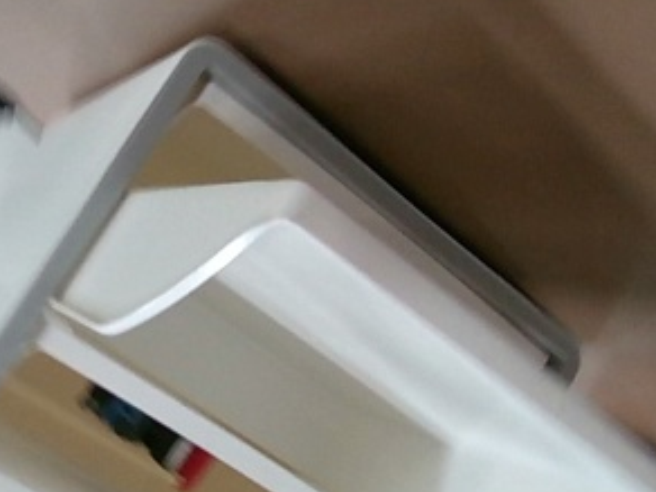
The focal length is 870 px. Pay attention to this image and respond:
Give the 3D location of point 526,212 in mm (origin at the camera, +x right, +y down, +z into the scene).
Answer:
(84, -14, 394)

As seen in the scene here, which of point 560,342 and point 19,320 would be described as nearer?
point 19,320

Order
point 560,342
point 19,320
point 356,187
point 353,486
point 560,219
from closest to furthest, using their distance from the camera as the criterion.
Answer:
1. point 19,320
2. point 560,219
3. point 356,187
4. point 353,486
5. point 560,342

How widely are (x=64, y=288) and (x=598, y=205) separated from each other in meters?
0.220

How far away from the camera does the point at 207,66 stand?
0.393 metres

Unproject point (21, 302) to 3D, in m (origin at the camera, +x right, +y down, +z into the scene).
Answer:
(-0.131, 0.024, 0.357)

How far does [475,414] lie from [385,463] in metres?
0.057

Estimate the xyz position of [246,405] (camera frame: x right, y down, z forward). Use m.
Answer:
(-0.042, 0.080, 0.435)

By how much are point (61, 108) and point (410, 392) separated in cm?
42.4

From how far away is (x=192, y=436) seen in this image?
40.5 centimetres

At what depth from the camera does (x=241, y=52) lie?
41.5cm

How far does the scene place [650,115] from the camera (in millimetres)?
285

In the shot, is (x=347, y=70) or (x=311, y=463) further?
(x=311, y=463)

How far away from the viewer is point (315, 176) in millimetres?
427

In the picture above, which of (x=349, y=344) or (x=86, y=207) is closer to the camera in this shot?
(x=86, y=207)

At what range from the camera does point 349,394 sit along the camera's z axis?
1.547ft

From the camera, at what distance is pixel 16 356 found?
14.20 inches

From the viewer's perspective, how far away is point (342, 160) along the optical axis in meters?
0.427

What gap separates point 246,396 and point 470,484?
0.132 metres

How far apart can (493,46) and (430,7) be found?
0.024m

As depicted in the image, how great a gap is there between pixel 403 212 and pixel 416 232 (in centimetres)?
1.3

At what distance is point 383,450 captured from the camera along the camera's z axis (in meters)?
0.479

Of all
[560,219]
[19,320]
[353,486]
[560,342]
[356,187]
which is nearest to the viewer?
[19,320]
